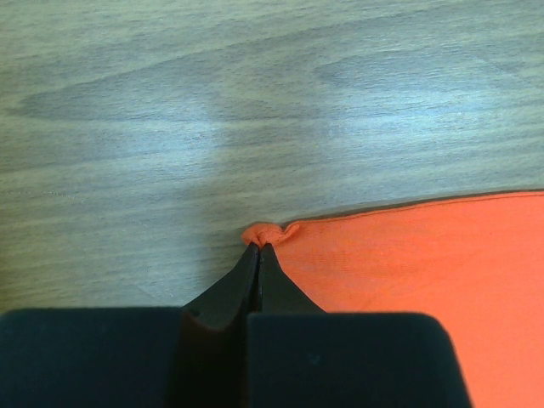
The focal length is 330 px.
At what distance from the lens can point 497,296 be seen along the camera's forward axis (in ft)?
0.56

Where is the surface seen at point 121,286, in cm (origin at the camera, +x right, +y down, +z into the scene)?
(-7.1, 3.6, 15.3)

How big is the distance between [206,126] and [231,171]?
2.1 cm

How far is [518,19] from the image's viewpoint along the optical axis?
136mm

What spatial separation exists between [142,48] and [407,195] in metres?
0.13

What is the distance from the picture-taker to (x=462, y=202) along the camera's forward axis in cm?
15.4

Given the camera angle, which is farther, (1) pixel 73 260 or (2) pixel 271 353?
(1) pixel 73 260

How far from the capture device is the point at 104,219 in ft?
0.47

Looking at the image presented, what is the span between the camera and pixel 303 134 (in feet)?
0.46

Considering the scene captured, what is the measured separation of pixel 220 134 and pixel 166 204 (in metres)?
0.04

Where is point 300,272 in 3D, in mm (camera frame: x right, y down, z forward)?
(12, 30, 156)

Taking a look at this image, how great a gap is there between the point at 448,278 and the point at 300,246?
77 millimetres

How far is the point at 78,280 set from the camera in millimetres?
151

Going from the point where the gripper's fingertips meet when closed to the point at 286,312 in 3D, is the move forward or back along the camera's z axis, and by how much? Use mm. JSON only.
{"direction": "back", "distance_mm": 73}

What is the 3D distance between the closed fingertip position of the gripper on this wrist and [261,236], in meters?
0.006

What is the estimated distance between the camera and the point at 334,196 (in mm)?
150

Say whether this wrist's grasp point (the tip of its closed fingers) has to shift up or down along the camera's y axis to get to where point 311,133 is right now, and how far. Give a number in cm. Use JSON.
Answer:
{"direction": "up", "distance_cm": 5.1}

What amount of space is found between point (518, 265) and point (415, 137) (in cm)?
8.7

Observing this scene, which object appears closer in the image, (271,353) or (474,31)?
(271,353)

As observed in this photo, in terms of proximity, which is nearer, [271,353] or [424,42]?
[271,353]

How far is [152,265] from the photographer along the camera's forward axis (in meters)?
0.15

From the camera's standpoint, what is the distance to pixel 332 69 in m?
0.14

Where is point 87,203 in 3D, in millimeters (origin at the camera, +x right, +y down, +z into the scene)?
(-80, -2, 142)

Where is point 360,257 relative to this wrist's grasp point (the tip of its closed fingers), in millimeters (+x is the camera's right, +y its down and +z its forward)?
(47, 5, 7)

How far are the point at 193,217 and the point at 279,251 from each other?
0.04 m
